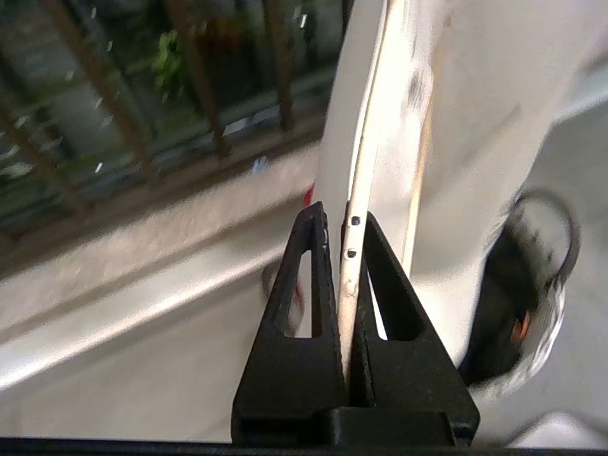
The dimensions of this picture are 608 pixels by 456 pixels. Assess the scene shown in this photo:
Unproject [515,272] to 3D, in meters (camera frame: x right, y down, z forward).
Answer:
(0.299, 0.062, 0.584)

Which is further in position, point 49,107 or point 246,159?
point 246,159

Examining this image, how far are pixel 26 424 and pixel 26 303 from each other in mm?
343

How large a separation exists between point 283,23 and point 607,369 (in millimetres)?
872

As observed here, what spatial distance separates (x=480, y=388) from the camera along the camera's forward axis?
1.707 ft

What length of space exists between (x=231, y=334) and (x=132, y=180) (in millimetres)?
398

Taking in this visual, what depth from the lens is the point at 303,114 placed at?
767 mm

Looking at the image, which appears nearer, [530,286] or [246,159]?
[530,286]

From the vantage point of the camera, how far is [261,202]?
0.745 m

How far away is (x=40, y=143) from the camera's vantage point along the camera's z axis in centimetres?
56.2

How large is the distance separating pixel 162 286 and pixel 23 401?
401 mm

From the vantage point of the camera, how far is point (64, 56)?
1.611ft

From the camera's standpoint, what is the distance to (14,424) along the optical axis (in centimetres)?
83.0

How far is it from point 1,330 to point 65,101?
0.395m

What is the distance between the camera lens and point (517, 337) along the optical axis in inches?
22.07

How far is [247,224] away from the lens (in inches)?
29.23

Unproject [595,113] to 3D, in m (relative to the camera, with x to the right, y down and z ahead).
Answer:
(0.786, -0.310, 1.118)

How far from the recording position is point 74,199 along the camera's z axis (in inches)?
25.61

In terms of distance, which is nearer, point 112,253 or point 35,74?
point 35,74

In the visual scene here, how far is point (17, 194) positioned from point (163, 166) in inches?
8.71

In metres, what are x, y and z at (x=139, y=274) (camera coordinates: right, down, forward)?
(-0.284, 0.080, 0.703)

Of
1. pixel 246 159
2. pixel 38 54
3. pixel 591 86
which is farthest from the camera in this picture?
pixel 591 86

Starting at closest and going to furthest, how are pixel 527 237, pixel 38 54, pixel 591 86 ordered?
pixel 38 54 < pixel 527 237 < pixel 591 86
